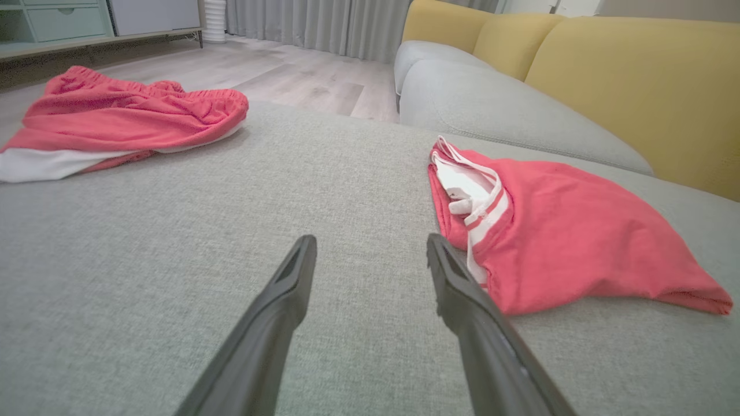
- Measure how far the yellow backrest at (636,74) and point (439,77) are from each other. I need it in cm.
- Around 58.0 cm, point to point.
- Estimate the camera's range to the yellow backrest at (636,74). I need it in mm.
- Around 781 mm.
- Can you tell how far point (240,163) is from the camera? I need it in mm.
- That's 252 mm.
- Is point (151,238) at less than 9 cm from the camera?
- No.
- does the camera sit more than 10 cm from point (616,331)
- Yes.
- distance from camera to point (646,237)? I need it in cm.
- Around 20.3 cm.
